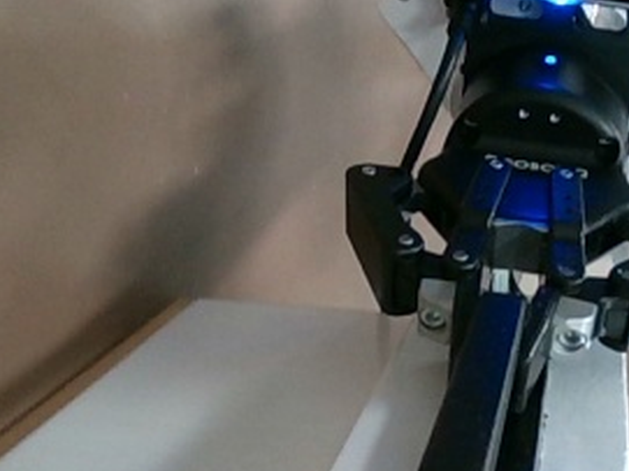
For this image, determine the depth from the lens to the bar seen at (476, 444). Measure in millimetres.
172
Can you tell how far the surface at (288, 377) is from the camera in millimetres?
336
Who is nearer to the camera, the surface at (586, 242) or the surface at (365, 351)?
surface at (586, 242)
